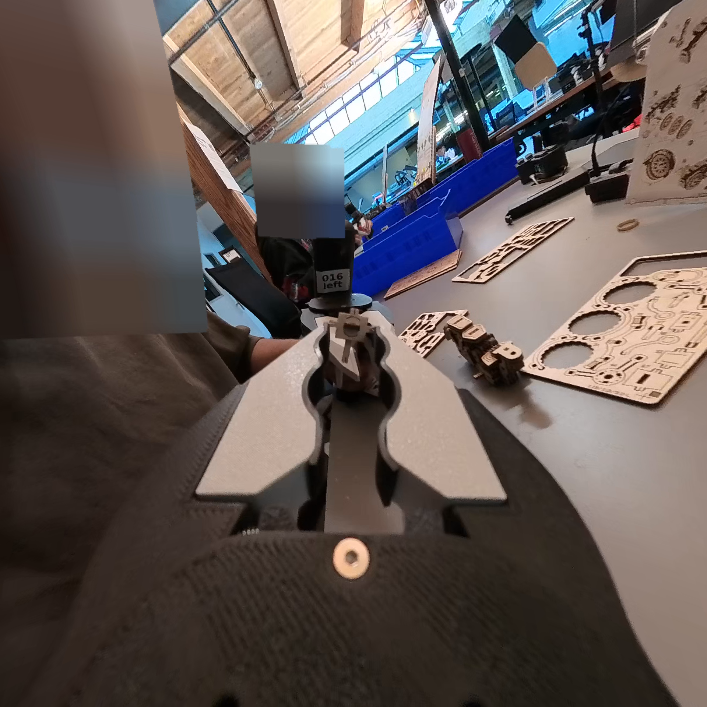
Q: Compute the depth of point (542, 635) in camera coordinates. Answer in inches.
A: 1.7 in.
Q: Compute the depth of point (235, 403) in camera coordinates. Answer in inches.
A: 3.4 in.
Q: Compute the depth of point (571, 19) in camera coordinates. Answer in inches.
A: 165.9 in.
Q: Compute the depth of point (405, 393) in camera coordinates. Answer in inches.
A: 3.6 in.
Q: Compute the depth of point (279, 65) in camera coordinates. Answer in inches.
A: 176.8 in.
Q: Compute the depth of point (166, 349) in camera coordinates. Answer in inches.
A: 12.6 in.
